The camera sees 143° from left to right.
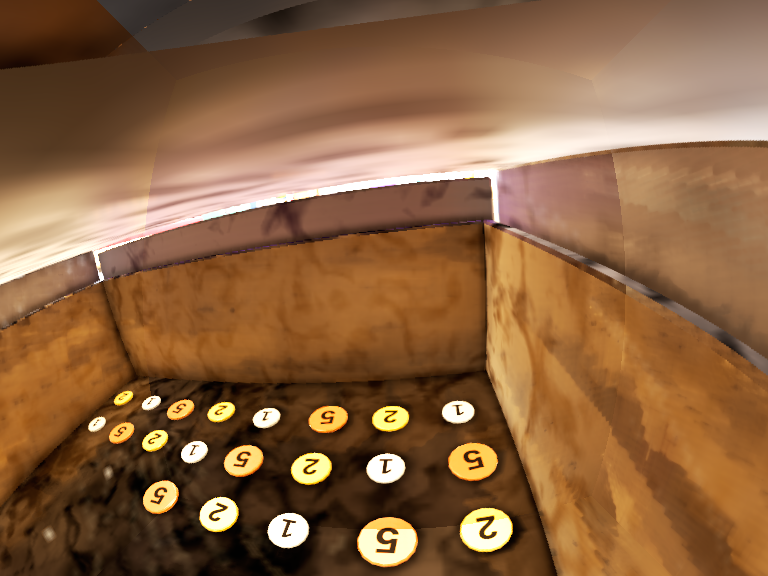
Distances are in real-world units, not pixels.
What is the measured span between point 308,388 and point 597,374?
212 millimetres

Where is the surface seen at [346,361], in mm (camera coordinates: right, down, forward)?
(-29, 57, 233)

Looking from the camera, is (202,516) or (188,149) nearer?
(188,149)

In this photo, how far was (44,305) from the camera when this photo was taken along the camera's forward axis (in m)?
0.160

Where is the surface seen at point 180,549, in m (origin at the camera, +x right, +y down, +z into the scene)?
(-0.103, 0.132, 0.090)

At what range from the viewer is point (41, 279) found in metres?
0.157

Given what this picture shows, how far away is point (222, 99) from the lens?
0.065 feet

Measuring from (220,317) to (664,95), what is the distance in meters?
0.272

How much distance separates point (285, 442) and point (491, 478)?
12.7 cm

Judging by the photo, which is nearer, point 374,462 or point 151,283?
point 374,462

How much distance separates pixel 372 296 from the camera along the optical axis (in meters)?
0.215

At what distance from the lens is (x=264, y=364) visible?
0.240m

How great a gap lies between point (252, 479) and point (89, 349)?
0.233 metres

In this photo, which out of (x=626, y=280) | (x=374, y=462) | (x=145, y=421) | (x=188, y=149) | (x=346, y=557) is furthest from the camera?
(x=145, y=421)

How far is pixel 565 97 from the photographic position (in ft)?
0.089

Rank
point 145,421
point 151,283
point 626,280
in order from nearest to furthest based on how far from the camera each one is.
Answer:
point 626,280 → point 145,421 → point 151,283

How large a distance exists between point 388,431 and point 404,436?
1.1 centimetres

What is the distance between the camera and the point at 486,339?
0.220 meters

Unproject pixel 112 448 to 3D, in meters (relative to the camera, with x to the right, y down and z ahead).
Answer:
(-0.216, 0.127, 0.152)

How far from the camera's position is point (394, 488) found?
0.445 ft

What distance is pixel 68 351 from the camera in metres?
0.176

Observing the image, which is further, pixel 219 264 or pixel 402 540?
pixel 219 264

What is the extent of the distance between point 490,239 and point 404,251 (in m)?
0.057
